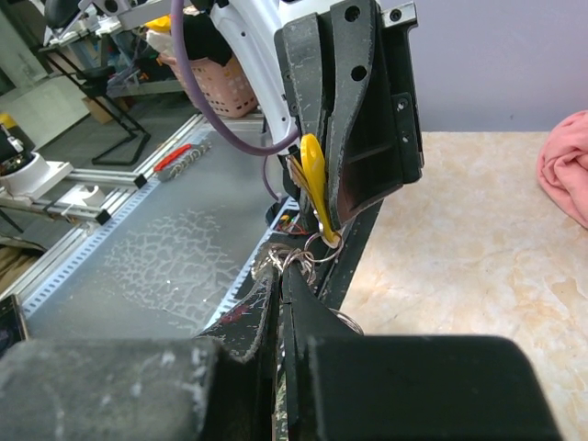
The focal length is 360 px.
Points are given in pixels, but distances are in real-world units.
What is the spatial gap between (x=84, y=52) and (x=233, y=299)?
3.281 metres

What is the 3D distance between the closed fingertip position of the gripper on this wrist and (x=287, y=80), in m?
0.120

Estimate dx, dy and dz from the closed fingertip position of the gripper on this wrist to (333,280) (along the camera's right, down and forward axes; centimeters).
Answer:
(6.1, 6.1, 36.5)

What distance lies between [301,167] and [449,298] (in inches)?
14.49

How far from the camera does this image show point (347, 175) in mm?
162

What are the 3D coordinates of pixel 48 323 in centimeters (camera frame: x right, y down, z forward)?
(-40.0, 16.4, 58.0)

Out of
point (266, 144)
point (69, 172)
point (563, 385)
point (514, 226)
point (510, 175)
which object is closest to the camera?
point (563, 385)

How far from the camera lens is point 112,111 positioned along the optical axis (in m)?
3.166

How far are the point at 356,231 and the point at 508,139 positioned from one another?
0.317 meters

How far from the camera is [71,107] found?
12.833 ft

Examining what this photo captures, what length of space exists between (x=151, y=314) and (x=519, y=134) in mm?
671

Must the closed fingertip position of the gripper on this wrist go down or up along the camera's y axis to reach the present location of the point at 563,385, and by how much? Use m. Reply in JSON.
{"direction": "down", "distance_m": 0.134}

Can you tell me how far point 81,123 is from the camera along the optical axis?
3.760 m

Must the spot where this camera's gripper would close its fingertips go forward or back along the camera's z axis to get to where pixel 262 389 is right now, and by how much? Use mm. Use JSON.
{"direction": "back", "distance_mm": 100}

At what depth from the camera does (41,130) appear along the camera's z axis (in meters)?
3.697

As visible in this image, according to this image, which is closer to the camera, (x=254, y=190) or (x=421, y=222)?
(x=421, y=222)

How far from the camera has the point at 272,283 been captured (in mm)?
119

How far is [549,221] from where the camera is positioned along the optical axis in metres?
0.472

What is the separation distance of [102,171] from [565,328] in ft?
3.130

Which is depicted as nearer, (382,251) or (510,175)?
(382,251)

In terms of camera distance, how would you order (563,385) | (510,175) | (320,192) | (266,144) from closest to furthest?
(320,192), (563,385), (510,175), (266,144)

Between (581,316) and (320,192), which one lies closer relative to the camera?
(320,192)

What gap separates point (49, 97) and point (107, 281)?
4254 millimetres

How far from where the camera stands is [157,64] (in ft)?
10.206

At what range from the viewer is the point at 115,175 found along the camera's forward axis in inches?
33.52

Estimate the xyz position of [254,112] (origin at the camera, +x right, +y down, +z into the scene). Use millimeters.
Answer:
(-102, -290, 941)

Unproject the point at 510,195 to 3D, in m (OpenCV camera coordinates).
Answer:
(0.317, -0.041, 0.522)
